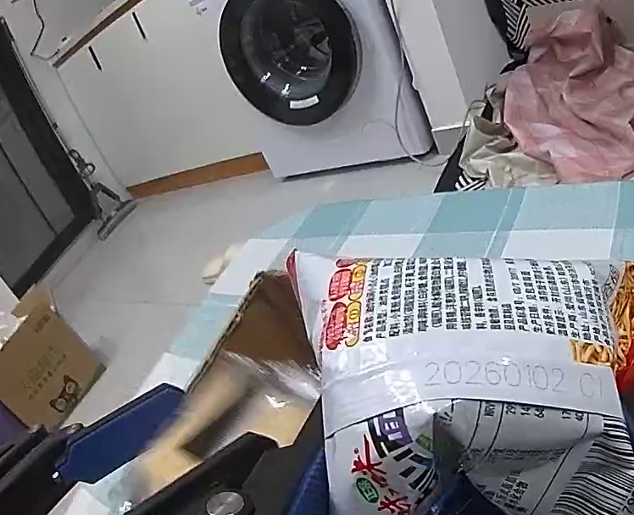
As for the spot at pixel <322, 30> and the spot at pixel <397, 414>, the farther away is the spot at pixel <322, 30>.
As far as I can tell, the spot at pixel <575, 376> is 0.09 m from the camera.
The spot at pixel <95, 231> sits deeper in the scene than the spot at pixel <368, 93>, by 1.21 m.
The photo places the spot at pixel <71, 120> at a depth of 2.79 m.
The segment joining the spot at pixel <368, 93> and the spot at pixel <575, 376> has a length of 1.80 m.
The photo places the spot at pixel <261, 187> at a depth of 2.32 m.
